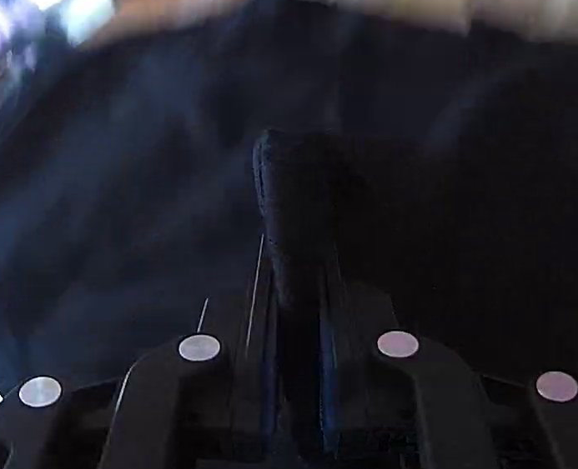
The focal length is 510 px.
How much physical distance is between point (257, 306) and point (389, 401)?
0.031 m

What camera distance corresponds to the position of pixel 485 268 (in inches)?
5.24

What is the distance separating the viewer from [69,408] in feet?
0.231

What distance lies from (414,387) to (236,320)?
0.034 metres

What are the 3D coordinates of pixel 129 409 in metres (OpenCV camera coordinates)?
(-0.022, 0.025, 0.068)

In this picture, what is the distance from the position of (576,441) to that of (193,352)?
59 millimetres

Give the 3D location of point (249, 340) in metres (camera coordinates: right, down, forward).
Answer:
(-0.007, 0.018, 0.087)

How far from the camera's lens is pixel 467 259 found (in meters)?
0.136

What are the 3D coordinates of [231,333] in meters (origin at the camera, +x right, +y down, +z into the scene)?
(-0.010, 0.018, 0.089)

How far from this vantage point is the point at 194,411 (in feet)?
0.242

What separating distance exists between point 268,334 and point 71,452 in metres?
0.039

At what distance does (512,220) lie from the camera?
0.449ft

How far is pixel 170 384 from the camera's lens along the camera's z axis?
0.243 feet

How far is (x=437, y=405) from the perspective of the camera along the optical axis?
0.068m

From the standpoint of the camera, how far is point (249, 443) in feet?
0.235

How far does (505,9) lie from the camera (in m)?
0.221
